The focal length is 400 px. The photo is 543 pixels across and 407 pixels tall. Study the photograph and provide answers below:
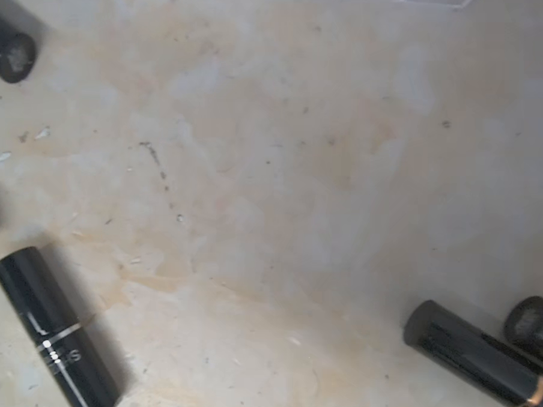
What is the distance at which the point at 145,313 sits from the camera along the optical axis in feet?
0.554

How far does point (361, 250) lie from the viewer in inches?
6.77

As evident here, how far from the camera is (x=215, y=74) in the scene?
0.567 ft

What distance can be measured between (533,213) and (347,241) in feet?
0.241

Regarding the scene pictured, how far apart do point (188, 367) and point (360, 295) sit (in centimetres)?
8.0

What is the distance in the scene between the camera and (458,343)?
0.515 feet

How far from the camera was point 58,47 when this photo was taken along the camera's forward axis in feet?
0.564

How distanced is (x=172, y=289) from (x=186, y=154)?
0.177 ft

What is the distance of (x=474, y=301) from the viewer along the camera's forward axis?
0.173 meters

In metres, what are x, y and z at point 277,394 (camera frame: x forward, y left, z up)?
(0.169, -0.002, -0.078)

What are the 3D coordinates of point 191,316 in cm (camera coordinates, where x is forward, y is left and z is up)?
(16.9, 3.6, -4.6)

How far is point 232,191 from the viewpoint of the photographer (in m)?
0.172

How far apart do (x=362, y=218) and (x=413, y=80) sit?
0.054 metres

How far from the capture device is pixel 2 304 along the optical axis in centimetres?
16.8

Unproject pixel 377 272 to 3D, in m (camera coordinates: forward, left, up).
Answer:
(0.172, -0.043, -0.028)

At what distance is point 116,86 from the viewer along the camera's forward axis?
172 mm

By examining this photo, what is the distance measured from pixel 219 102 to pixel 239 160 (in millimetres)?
23

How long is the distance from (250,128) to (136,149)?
0.049 meters
